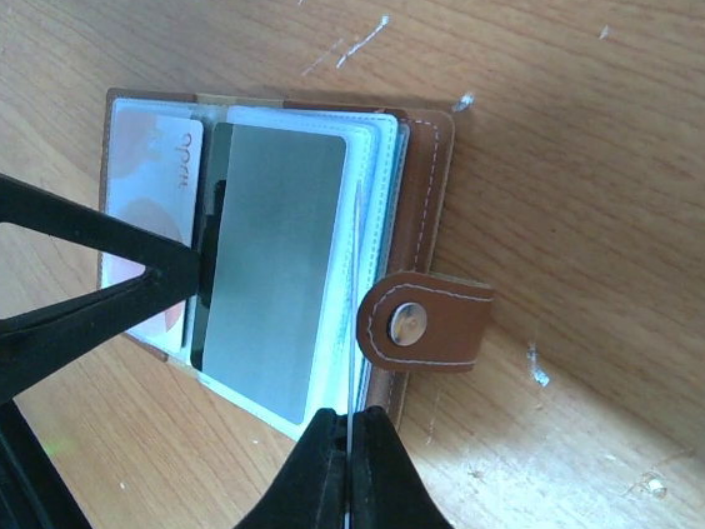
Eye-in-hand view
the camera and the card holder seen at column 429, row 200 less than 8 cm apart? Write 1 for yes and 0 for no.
0

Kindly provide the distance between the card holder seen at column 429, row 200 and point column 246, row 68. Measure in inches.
~3.4 in

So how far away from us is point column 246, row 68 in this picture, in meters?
~0.168 m

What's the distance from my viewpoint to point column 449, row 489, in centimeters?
~13.4 cm

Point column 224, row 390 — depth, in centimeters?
~16.2 cm

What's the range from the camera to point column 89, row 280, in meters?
~0.231 m

